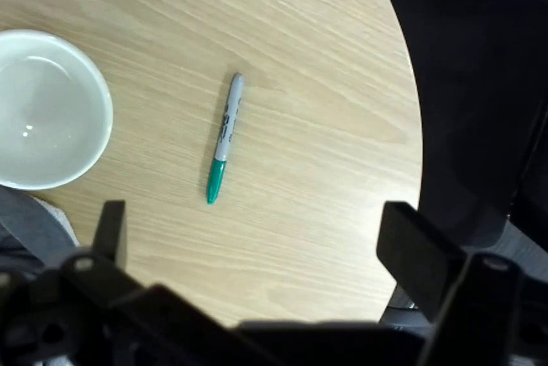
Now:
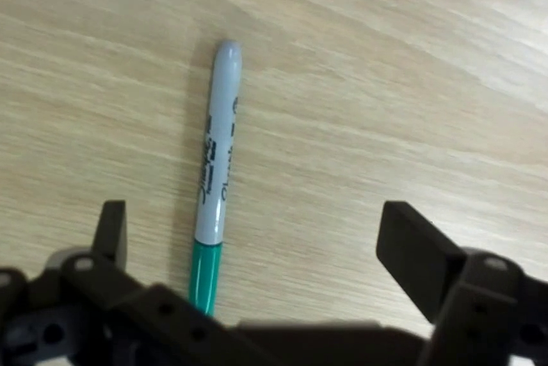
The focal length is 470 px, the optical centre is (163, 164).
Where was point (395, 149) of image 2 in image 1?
[307, 126]
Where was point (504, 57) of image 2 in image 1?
[358, 89]
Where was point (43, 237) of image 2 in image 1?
[148, 151]
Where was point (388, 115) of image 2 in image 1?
[305, 110]
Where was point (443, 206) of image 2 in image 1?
[328, 154]
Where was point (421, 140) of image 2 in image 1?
[319, 123]
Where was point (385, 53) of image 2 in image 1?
[305, 83]
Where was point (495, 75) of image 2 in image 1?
[354, 97]
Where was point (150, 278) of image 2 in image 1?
[191, 175]
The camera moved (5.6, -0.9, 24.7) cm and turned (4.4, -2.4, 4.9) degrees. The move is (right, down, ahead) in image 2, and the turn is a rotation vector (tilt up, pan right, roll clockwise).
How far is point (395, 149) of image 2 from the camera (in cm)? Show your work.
In image 1: (307, 126)
Lens distortion: small
With the camera's turn undone = (307, 126) rotated by (-4.4, 2.4, -4.9) degrees = (326, 149)
Shift in x = 326 − 395 = -69 px
Pixels from centre = 326 − 163 = 163 px
Depth = (focal length × move right − pixels from centre × move ahead) ÷ shift = (470 × 5.6 − 163 × 24.7) ÷ (-69) = (2632 − 4026.1) ÷ (-69) = -1394.1 ÷ (-69) = 20.2 cm
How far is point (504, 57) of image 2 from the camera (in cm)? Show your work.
In image 1: (358, 89)
Lens distortion: small
With the camera's turn undone = (358, 89) rotated by (-4.4, 2.4, -4.9) degrees = (374, 107)
Shift in x = 374 − 504 = -130 px
Pixels from centre = 374 − 163 = 211 px
Depth = (focal length × move right − pixels from centre × move ahead) ÷ shift = (470 × 5.6 − 211 × 24.7) ÷ (-130) = (2632 − 5211.7) ÷ (-130) = -2579.7 ÷ (-130) = 19.8 cm
